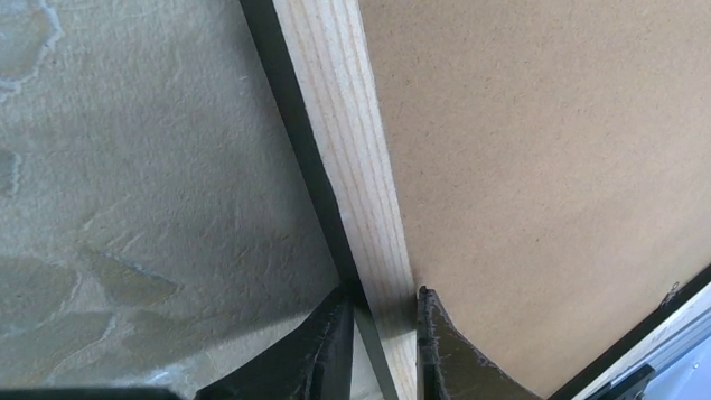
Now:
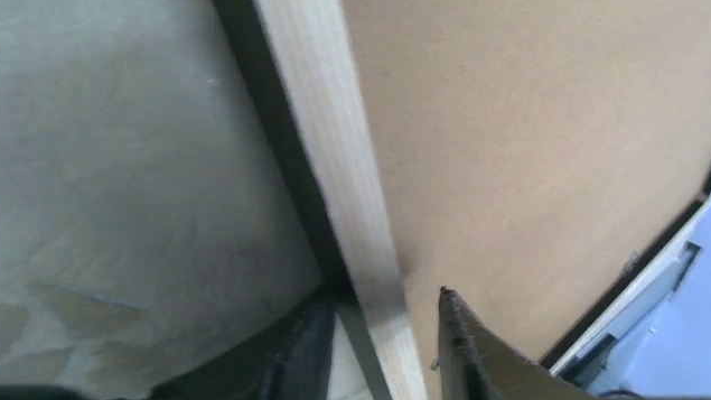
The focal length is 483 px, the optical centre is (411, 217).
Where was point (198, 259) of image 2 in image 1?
[233, 241]
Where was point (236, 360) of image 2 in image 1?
on the gripper
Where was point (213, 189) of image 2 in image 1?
[251, 176]
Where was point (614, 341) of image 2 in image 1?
[652, 372]
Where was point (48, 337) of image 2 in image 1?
[91, 301]
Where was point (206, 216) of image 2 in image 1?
[243, 201]
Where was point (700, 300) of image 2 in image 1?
out of view
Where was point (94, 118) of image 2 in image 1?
[148, 99]
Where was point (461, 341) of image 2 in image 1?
on the gripper
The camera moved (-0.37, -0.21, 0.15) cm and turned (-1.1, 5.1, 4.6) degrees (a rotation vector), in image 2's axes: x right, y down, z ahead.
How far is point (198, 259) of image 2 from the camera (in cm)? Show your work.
Match in image 1: (233, 241)
Lens distortion: small
With the camera's turn undone = (233, 241) rotated by (1.1, -5.1, -4.6) degrees = (185, 249)
Disparity in x = 185 - 198 = -13 px
Pixels from centre = 185 - 411 = -226 px
Depth = (focal length * move right - pixels from centre * move ahead) / disparity = (483 * (-0.37) - (-226) * 0.15) / (-13) = (-178.71 - (-33.9)) / (-13) = -144.81 / (-13) = 11.1 cm
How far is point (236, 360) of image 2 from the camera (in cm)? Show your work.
Match in image 1: it moves with the camera, so can't triangulate
Estimated depth ~ 8.7 cm
